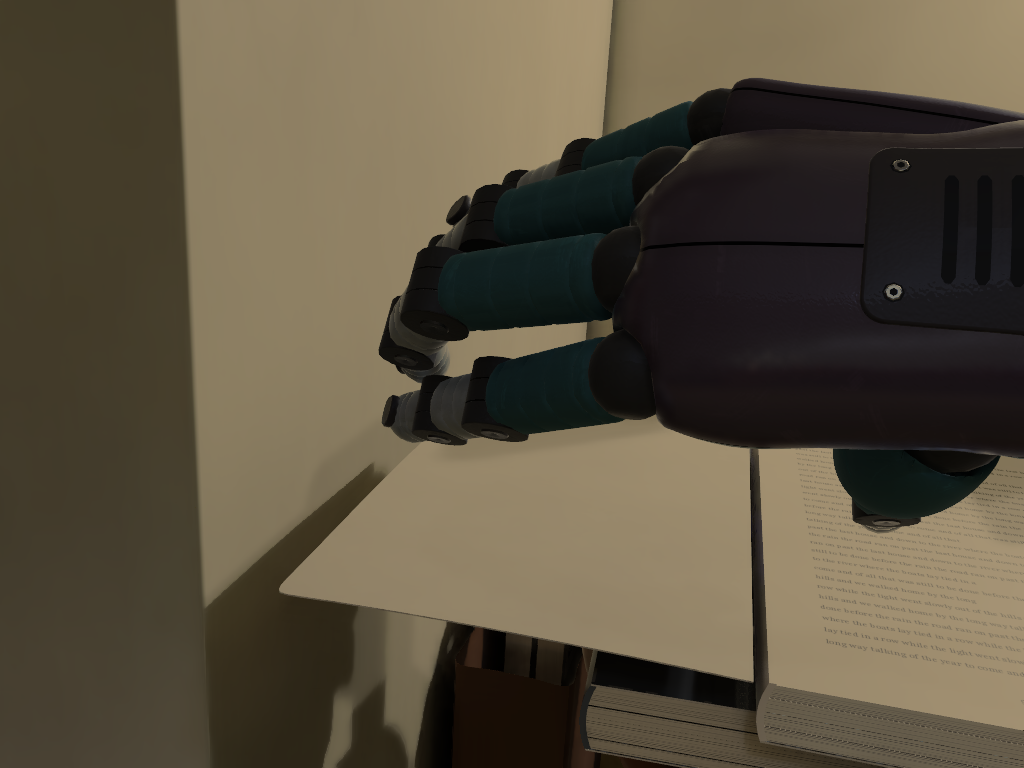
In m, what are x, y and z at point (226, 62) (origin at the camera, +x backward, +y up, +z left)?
(-0.329, 0.116, 0.103)

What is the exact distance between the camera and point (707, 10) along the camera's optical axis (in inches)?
48.07

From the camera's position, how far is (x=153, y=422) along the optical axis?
1.115ft

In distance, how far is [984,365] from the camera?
0.14m

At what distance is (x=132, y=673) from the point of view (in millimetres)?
375

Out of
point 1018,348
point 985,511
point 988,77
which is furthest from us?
point 988,77

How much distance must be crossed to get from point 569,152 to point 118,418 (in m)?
0.22

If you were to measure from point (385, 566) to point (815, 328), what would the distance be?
21.3cm

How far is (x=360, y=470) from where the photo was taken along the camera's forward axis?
509 millimetres

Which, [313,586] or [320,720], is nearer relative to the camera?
[313,586]

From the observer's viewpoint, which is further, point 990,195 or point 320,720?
point 320,720

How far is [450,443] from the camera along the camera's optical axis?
23.2 centimetres

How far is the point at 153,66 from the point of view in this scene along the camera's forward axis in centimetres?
30.3

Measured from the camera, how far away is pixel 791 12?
47.19 inches

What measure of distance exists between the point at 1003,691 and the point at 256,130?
32.3cm

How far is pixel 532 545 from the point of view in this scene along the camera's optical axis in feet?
1.14

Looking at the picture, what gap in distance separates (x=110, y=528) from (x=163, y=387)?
2.62 inches

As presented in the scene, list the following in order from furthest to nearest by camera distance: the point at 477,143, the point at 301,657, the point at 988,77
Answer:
the point at 988,77, the point at 477,143, the point at 301,657

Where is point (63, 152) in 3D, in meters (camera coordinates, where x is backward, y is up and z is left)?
(-0.319, 0.081, 0.157)

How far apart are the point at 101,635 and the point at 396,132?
293 millimetres

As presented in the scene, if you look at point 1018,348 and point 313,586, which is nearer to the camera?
point 1018,348

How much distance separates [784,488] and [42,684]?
338mm

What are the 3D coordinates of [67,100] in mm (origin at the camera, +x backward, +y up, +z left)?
(-313, 97, 153)
